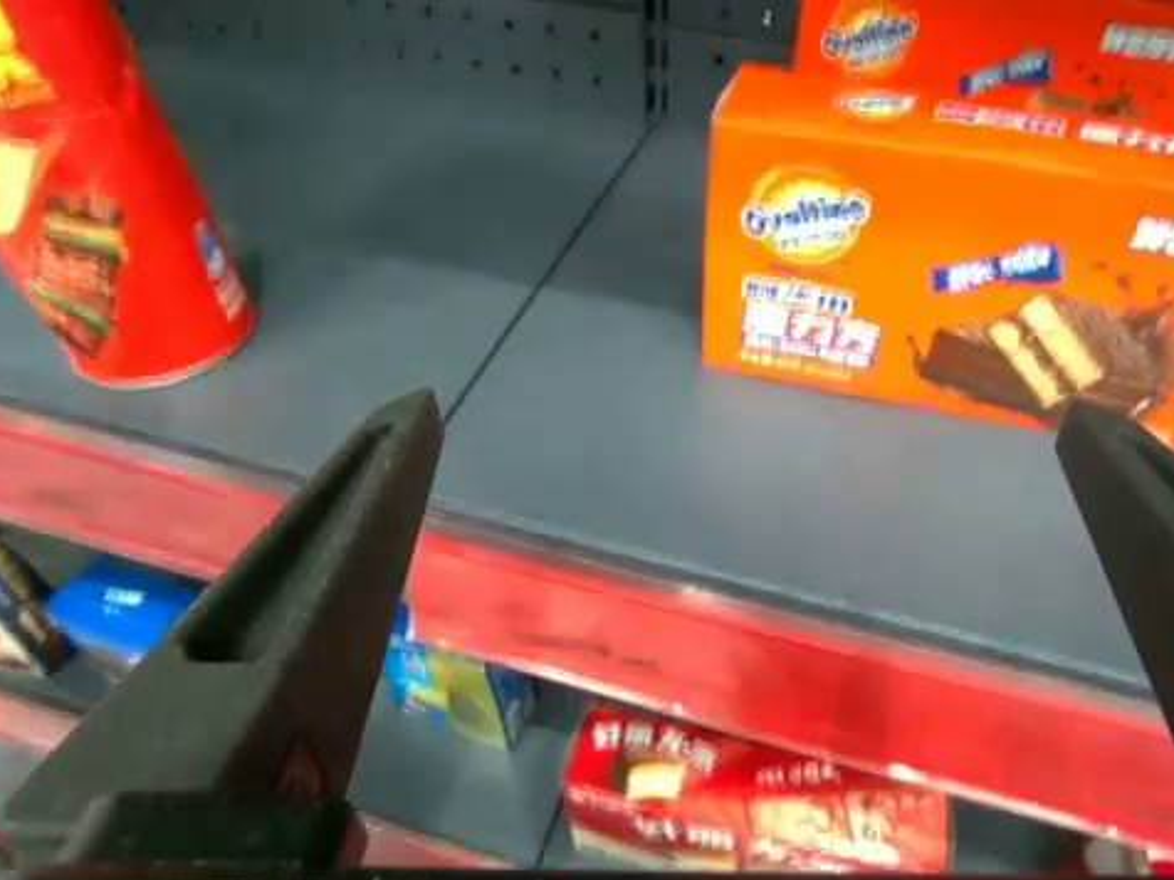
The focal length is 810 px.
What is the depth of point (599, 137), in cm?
43.8
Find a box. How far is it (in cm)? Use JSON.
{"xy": [1014, 248], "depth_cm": 24.6}
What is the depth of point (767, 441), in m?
0.29
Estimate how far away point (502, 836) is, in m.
0.58
